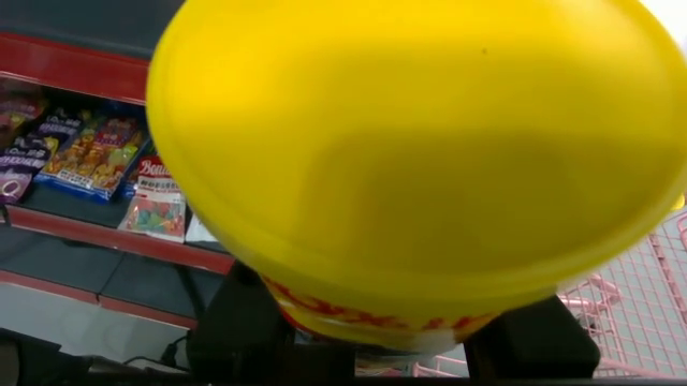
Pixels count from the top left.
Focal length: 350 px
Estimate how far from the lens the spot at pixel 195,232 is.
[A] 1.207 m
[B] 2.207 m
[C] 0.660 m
[C]
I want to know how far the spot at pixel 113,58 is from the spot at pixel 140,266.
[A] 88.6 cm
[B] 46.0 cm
[A]
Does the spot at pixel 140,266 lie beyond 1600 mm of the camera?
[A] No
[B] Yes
[A]
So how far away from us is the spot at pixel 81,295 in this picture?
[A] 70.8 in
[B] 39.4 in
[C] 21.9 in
[B]
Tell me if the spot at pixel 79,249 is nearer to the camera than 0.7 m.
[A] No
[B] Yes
[A]
